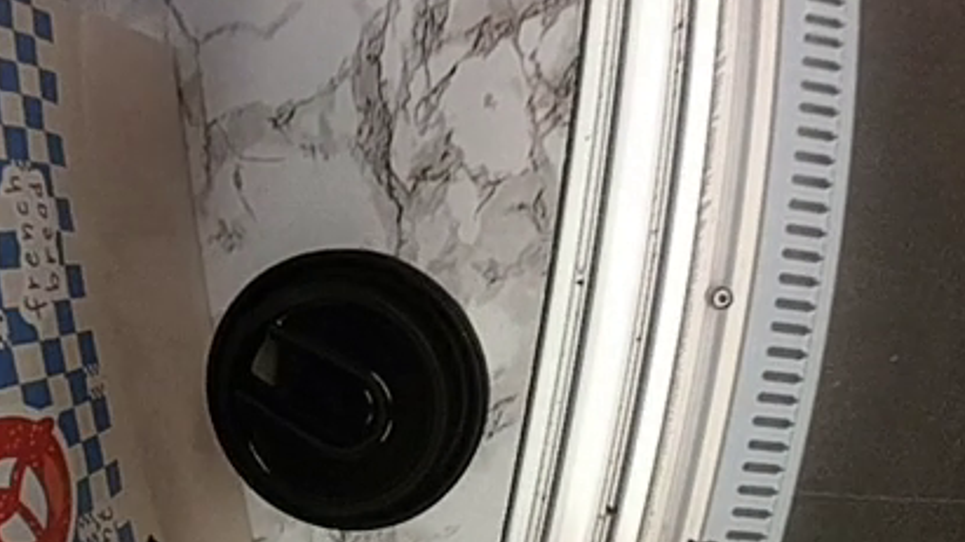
Would you mind estimating how wide the black lid at (346, 364) is?
Answer: 0.085 m.
Tell me the distance from the viewpoint to the black lid at (346, 364).
Answer: 0.223 m.
